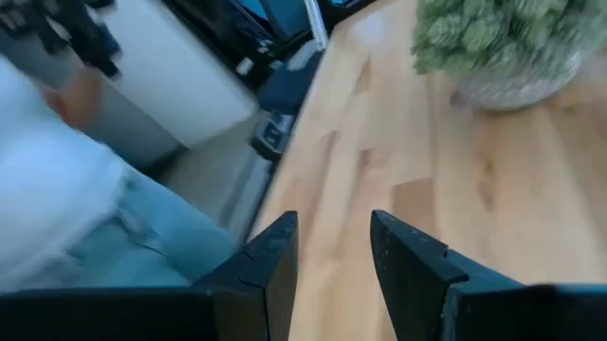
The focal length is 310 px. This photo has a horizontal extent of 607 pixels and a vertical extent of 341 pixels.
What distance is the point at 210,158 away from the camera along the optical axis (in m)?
3.385

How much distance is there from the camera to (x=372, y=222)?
4.05 inches

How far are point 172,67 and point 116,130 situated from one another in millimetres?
1220

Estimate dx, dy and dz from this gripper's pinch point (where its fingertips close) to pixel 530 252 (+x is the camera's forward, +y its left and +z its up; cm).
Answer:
(8.5, -13.1, -3.4)

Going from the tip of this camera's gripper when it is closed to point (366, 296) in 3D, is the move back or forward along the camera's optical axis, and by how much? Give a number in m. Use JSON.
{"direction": "forward", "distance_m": 0.134}

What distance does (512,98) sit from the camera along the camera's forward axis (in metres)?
0.247

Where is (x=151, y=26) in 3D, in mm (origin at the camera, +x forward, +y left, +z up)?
(2784, 1440, 1327)

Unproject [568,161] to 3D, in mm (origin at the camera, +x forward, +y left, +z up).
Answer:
(215, -184, 7)

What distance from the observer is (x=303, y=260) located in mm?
311

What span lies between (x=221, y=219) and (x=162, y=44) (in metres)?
1.824

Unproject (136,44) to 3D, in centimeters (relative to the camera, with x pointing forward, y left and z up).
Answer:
(291.9, 165.6, 121.0)

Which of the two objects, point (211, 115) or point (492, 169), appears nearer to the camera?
point (492, 169)

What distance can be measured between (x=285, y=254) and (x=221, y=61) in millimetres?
3452

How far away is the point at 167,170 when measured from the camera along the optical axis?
13.439 ft

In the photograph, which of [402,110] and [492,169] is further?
[402,110]

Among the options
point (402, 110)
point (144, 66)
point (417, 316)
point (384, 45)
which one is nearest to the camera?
point (417, 316)

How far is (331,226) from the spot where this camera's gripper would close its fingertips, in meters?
0.212

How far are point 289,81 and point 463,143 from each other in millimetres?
1307

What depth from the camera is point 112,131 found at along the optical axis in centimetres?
365.0

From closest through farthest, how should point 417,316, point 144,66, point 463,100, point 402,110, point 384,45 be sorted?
point 417,316, point 463,100, point 402,110, point 384,45, point 144,66

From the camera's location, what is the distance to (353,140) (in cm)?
39.0

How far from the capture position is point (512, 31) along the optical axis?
203 mm

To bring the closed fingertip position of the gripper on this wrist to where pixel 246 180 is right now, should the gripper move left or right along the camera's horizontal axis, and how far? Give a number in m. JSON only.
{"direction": "left", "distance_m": 0.520}

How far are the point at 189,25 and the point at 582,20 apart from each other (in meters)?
3.308

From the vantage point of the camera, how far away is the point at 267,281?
6.0cm

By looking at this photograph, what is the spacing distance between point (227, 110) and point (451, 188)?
3.408 m

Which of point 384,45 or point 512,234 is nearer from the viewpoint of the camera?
point 512,234
